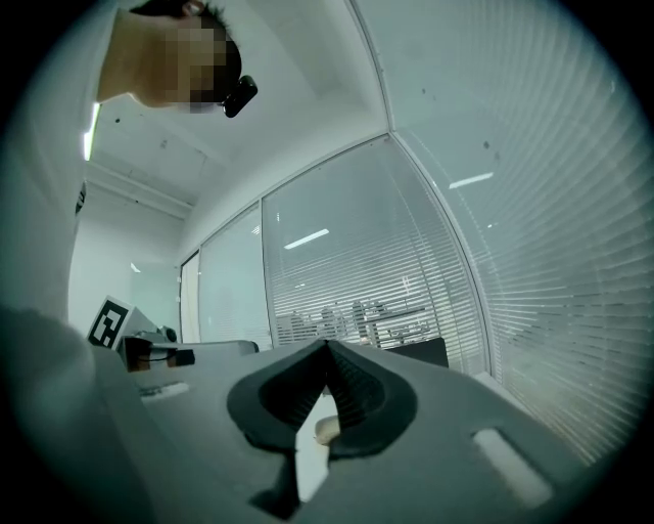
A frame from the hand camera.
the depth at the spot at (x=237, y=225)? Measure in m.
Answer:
1.509m, roughly.
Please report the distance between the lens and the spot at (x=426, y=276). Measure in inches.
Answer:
About 28.4in from the camera.
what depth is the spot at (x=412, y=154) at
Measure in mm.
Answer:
I'd estimate 846mm.
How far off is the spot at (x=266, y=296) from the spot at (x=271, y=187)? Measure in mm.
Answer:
Approximately 1026mm.
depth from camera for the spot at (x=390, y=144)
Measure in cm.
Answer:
The camera is 99.0cm from the spot at (x=390, y=144).
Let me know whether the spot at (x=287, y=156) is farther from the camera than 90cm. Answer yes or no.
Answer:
Yes.
